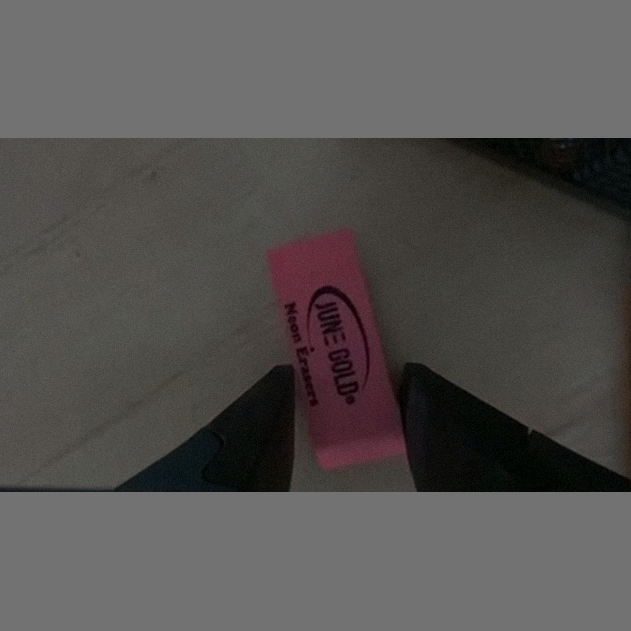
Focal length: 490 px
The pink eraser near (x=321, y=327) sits 4.2 inches from the camera.
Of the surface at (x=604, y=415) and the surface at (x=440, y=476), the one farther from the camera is the surface at (x=604, y=415).
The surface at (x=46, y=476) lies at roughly 4.7 inches from the camera.
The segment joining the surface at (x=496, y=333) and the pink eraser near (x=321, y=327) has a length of 1.6 inches.
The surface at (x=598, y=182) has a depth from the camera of 4.0 inches.
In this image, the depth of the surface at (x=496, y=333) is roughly 4.5 inches.
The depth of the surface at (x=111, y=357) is 4.6 inches.
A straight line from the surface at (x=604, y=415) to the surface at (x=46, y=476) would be 5.2 inches long.
